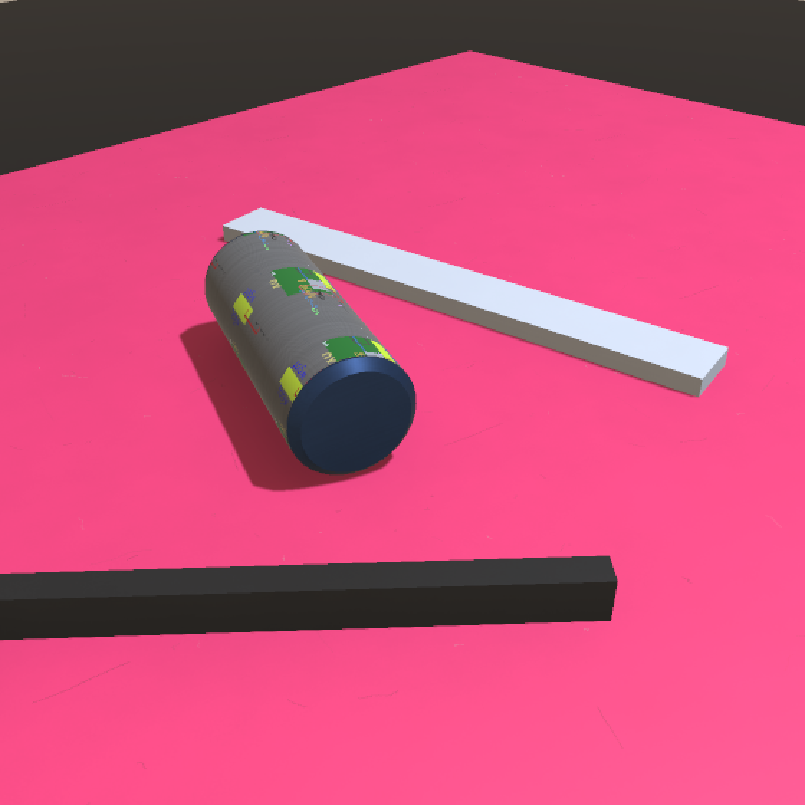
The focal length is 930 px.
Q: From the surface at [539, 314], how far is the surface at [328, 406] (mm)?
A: 156
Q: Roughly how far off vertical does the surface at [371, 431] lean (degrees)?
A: 0
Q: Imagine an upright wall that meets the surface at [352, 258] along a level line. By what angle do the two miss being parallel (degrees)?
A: 89
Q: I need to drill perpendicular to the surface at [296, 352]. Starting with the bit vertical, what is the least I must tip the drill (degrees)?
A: 34
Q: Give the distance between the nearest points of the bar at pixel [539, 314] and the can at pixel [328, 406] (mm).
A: 46
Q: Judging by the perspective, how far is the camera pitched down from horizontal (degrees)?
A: 34
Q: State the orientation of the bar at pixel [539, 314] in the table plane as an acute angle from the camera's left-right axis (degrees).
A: 36
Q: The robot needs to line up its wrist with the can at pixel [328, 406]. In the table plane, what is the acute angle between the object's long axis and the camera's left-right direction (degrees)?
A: 66
